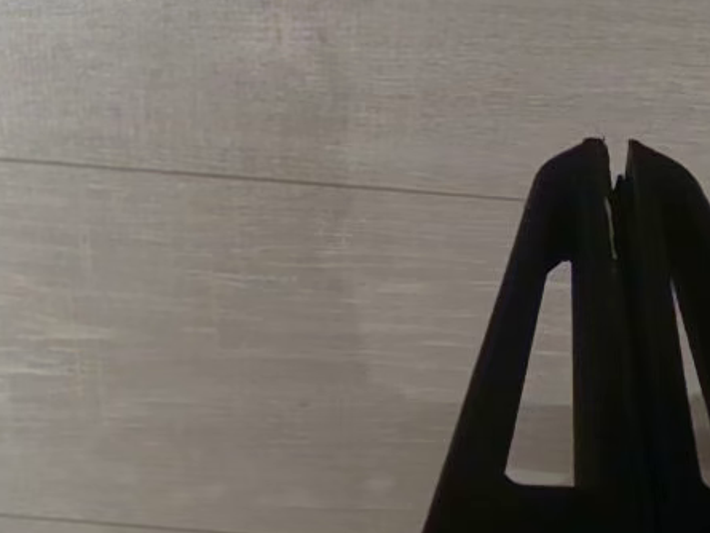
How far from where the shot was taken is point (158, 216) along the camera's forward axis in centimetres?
48.9

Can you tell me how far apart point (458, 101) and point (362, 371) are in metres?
0.14

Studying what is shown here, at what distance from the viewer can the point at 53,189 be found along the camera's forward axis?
0.49m

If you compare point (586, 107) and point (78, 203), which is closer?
point (586, 107)

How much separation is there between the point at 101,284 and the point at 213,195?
2.91 inches

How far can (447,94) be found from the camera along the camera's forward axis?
0.44 metres

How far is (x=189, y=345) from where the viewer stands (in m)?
0.52

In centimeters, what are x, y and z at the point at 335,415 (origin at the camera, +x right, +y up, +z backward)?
(-0.7, -7.2, -51.8)

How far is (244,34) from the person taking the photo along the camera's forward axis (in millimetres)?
445

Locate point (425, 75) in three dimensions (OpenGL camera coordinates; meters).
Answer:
(0.031, 0.081, -0.438)

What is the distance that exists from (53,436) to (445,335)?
0.21 metres

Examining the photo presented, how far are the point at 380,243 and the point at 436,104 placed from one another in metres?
0.07

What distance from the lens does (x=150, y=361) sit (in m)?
0.52

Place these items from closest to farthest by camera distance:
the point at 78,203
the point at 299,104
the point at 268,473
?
the point at 299,104 → the point at 78,203 → the point at 268,473

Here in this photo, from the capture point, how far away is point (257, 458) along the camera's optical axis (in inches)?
21.12

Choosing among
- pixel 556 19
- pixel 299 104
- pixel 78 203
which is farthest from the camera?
pixel 78 203

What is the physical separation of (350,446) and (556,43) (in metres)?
0.22

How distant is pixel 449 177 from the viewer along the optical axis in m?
0.46

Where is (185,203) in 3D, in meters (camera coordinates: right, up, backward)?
(-0.074, 0.029, -0.484)

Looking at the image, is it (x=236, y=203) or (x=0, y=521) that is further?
(x=0, y=521)

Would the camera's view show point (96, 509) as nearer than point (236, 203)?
No

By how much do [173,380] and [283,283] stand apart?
7.9 cm

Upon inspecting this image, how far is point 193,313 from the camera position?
1.663ft
